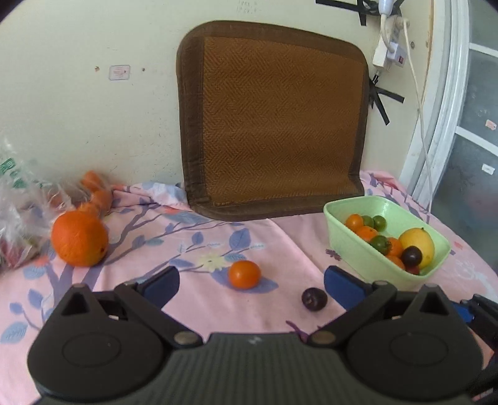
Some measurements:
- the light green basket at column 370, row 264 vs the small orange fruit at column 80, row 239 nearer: small orange fruit
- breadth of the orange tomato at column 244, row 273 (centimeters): 3.3
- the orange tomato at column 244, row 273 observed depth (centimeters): 22.2
